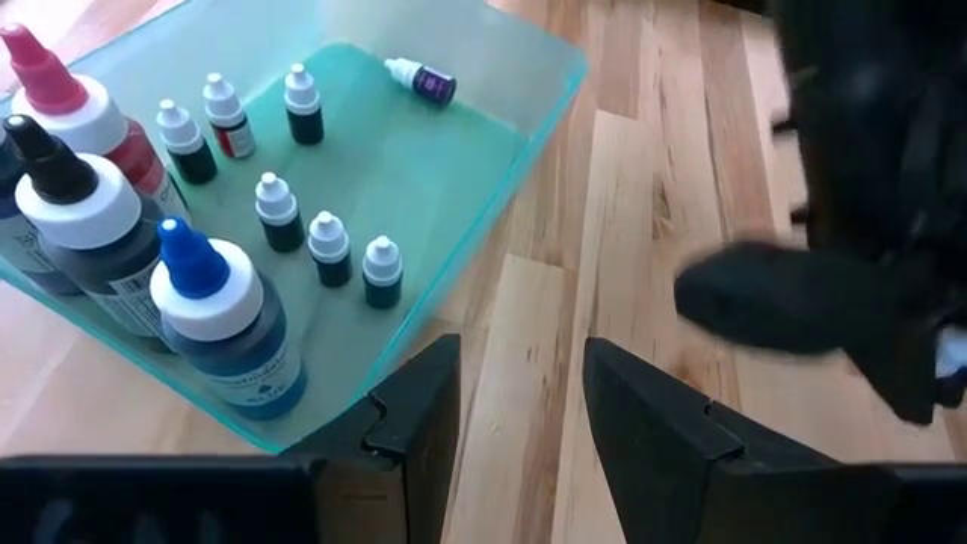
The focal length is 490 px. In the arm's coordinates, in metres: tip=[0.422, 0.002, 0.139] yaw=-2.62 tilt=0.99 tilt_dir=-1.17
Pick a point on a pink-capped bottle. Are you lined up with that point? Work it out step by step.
Pink-capped bottle: pixel (68, 92)
Spot straight below the gripper: (456, 492)
Gap right in the image ~ -0.147 m
Gap up in the image ~ 0.094 m
Image right, in the arm's axes = (cos(yaw), sin(yaw)) = (cos(-2.62), sin(-2.62)) = (-0.867, -0.498)
Image up, in the arm's axes = (-sin(yaw), cos(yaw)) = (0.498, -0.867)
Move = gap right * image right + gap up * image up = -0.147 * (-0.867, -0.498) + 0.094 * (0.498, -0.867) = (0.174, -0.008) m
Target = tip + move = (0.422, 0.002) + (0.174, -0.008) = (0.596, -0.006) m
Distance to move = sqrt(0.174**2 + (-0.008)**2) = 0.174 m
Lined up (within 0.02 m)? 0.174 >= 0.02, so no
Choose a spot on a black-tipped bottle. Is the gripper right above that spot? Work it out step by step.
Black-tipped bottle: pixel (68, 204)
Spot straight below the gripper: (456, 492)
Gap right in the image ~ -0.132 m
Gap up in the image ~ 0.053 m
Image right, in the arm's axes = (cos(yaw), sin(yaw)) = (cos(-2.62), sin(-2.62)) = (-0.867, -0.498)
Image up, in the arm's axes = (-sin(yaw), cos(yaw)) = (0.498, -0.867)
Move = gap right * image right + gap up * image up = -0.132 * (-0.867, -0.498) + 0.053 * (0.498, -0.867) = (0.141, 0.020) m
Target = tip + move = (0.422, 0.002) + (0.141, 0.020) = (0.563, 0.022) m
Distance to move = sqrt(0.141**2 + 0.020**2) = 0.142 m
Lined up (within 0.02 m)? 0.142 >= 0.02, so no
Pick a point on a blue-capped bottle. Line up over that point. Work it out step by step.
Blue-capped bottle: pixel (219, 316)
Spot straight below the gripper: (456, 492)
Gap right in the image ~ -0.081 m
Gap up in the image ~ 0.024 m
Image right, in the arm's axes = (cos(yaw), sin(yaw)) = (cos(-2.62), sin(-2.62)) = (-0.867, -0.498)
Image up, in the arm's axes = (-sin(yaw), cos(yaw)) = (0.498, -0.867)
Move = gap right * image right + gap up * image up = -0.081 * (-0.867, -0.498) + 0.024 * (0.498, -0.867) = (0.082, 0.020) m
Target = tip + move = (0.422, 0.002) + (0.082, 0.020) = (0.504, 0.022) m
Distance to move = sqrt(0.082**2 + 0.020**2) = 0.084 m
Lined up to begin with (within 0.02 m)? 0.084 >= 0.02, so no
